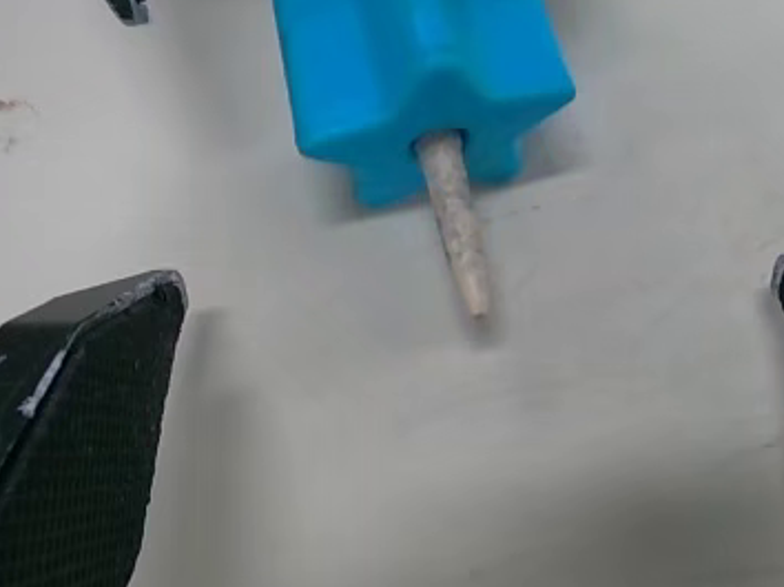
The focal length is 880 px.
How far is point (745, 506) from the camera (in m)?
0.097
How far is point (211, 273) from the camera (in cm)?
11.7
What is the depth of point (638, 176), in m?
0.116
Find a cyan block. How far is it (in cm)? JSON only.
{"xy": [406, 40], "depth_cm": 9.9}
